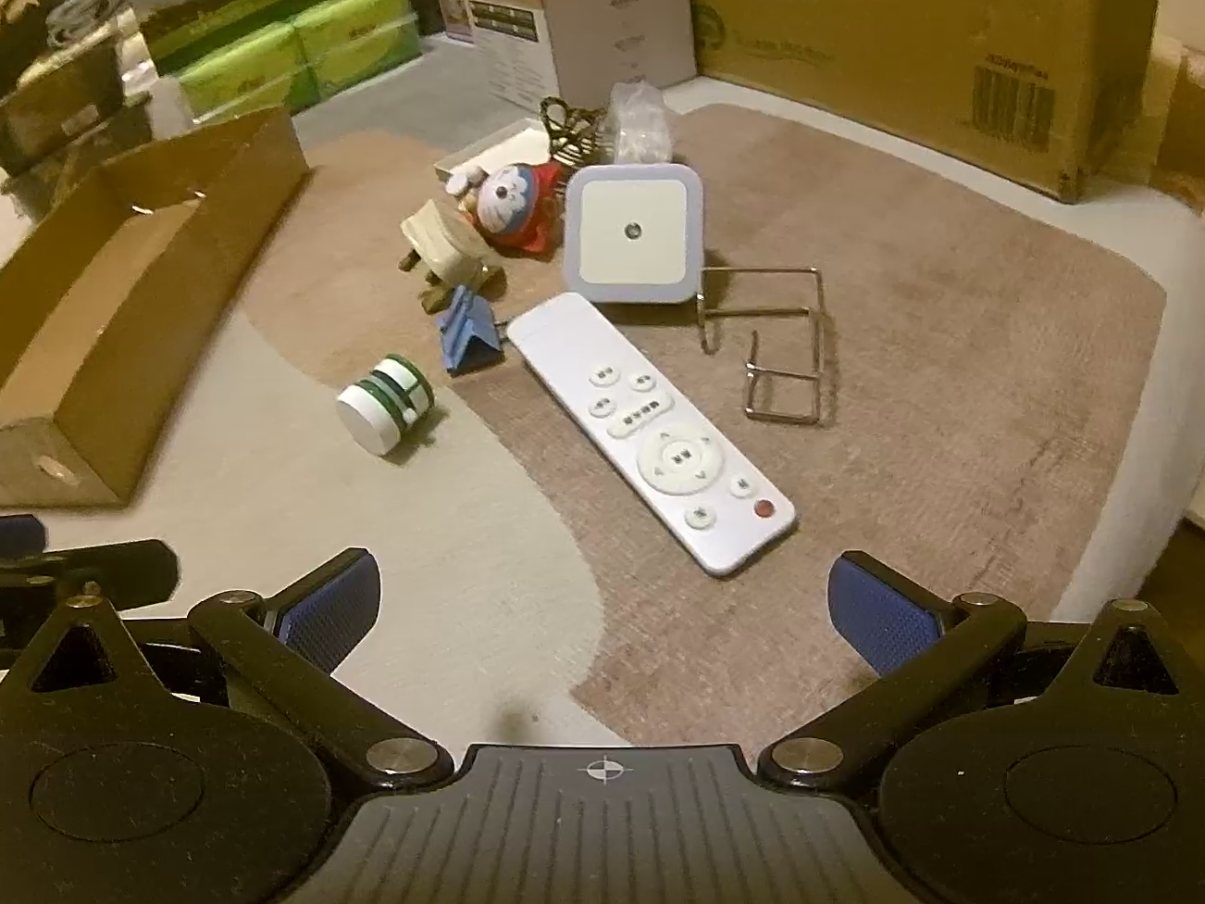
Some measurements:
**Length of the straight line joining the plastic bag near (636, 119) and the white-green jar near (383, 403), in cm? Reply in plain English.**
The segment joining the plastic bag near (636, 119) and the white-green jar near (383, 403) has a length of 21.0 centimetres.

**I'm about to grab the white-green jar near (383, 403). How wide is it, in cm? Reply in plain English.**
The true width of the white-green jar near (383, 403) is 3.9 centimetres.

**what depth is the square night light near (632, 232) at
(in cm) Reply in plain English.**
In camera coordinates, the square night light near (632, 232) has a depth of 30.6 centimetres.

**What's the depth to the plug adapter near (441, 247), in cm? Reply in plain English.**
The range from the camera to the plug adapter near (441, 247) is 32.7 centimetres.

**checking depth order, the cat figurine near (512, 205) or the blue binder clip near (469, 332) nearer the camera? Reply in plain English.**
The cat figurine near (512, 205) and the blue binder clip near (469, 332) differ in depth, and the closer of them is the blue binder clip.

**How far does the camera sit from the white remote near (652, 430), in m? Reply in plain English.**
The distance between the lens and the white remote near (652, 430) is 0.255 metres.

